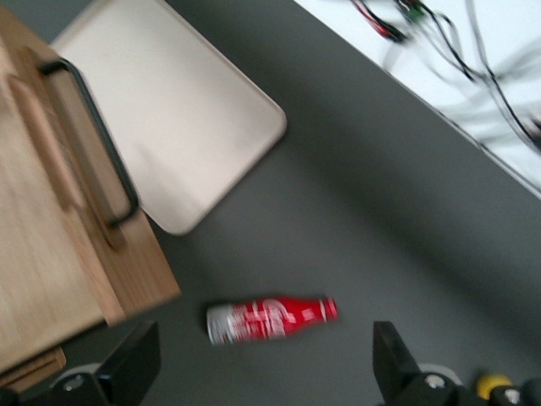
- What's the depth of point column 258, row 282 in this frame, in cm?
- 57.9 centimetres
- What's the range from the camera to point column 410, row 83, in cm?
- 58.7 centimetres
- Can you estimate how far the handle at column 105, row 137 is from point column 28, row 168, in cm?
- 11.7 centimetres
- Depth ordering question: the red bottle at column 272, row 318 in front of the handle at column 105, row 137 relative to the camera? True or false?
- false
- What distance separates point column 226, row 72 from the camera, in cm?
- 60.8 centimetres
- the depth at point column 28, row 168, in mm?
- 368 millimetres
